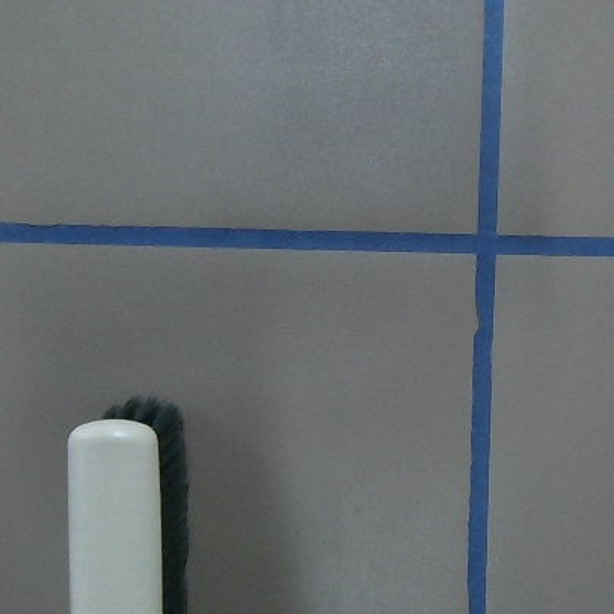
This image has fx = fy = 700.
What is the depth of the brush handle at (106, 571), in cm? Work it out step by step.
Real size ≈ 3.8 cm
Endpoints: (69, 572), (160, 571)
Size in the image = √((160 - 69)² + (572 - 571)²) = 91 px
Depth = focal length · real size / size in the image = 700 · 3.8 / 91 = 29.2 cm
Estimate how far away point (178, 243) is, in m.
0.355
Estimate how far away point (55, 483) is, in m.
0.357
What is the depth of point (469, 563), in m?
0.363
